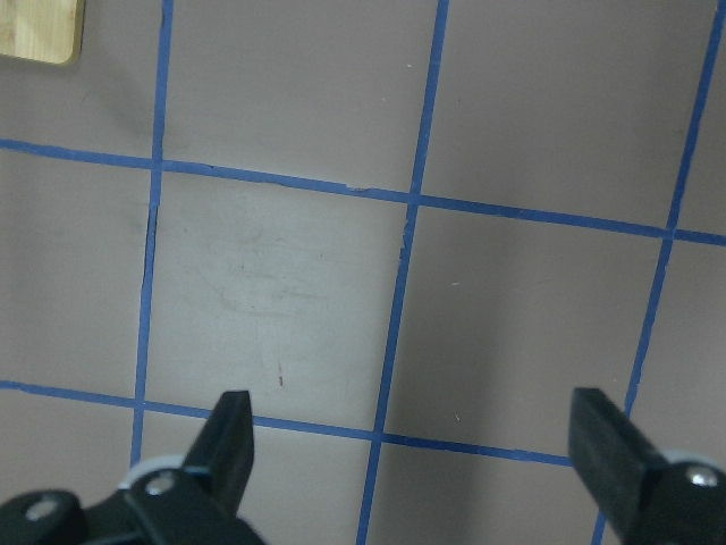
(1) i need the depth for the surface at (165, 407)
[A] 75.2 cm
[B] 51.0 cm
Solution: B
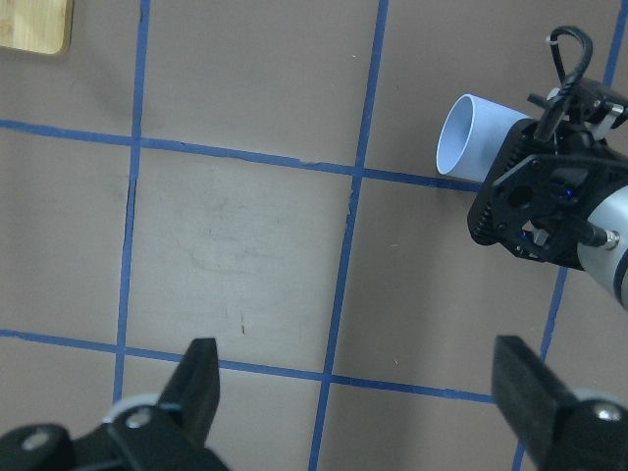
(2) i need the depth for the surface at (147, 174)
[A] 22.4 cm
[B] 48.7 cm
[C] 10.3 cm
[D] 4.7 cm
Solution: B
